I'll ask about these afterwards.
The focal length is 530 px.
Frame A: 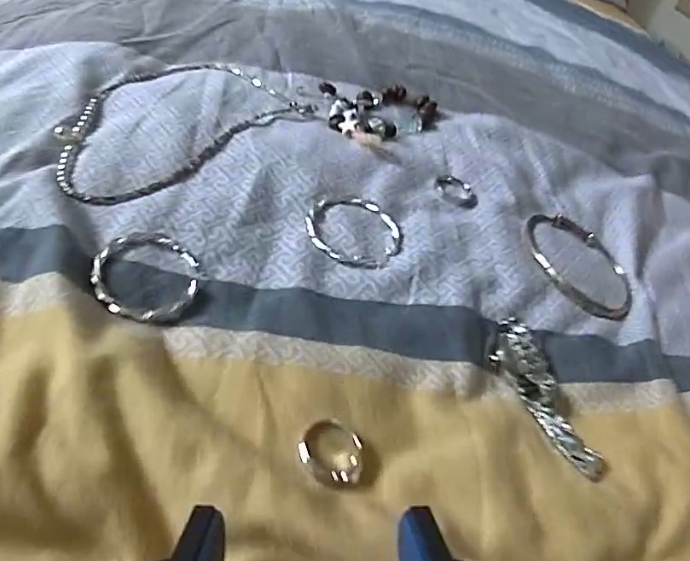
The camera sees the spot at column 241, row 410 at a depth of 15 cm.
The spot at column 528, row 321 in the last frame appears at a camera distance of 21 cm.
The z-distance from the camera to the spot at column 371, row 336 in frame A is 18 cm.
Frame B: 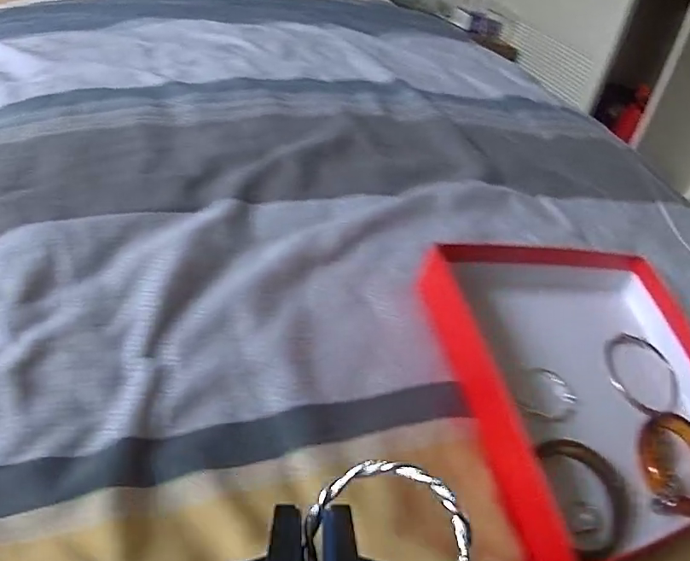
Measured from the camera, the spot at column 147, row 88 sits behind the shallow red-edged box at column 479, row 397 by 26 cm.
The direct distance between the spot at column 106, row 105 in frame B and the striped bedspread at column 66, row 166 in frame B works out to 13 cm.
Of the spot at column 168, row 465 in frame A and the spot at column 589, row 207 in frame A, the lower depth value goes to the spot at column 168, row 465 in frame A.
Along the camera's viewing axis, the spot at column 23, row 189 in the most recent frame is 34 cm out.
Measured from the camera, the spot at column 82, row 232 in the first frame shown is 18 cm away.
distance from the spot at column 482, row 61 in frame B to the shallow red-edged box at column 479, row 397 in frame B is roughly 80 cm
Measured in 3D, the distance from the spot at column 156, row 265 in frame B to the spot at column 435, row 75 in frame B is 59 cm.
